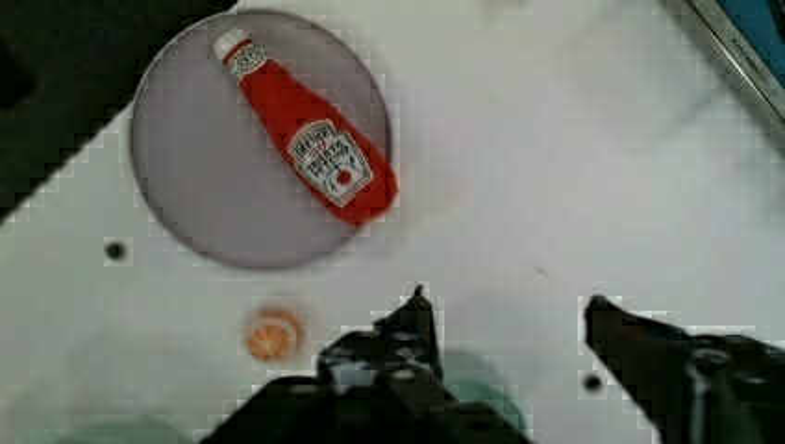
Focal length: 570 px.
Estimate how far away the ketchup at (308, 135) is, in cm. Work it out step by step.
Physical size ≈ 20.5 cm
Opposite edges: (216, 43), (384, 210)
Size in the image = √((384 - 216)² + (210 - 43)²) = 237 px
Depth = focal length × physical size / size in the image = 570 × 20.5 / 237 = 49.3 cm
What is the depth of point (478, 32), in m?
0.524
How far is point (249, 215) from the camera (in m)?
0.522
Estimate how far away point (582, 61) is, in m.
0.535
